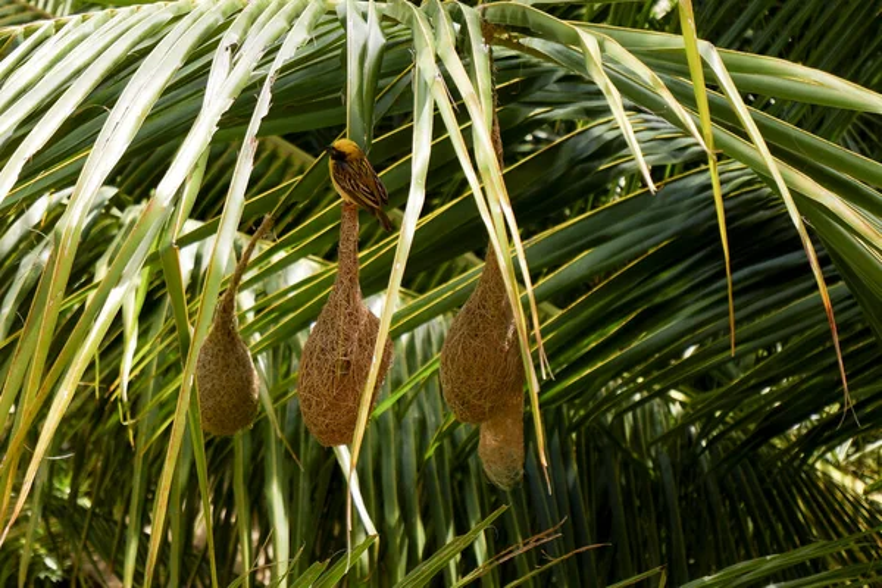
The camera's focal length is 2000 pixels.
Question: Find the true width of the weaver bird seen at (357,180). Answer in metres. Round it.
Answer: 0.06 metres

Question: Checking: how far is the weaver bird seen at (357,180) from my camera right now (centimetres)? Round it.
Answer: 269 centimetres

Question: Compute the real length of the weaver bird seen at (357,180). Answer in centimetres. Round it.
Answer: 14 centimetres

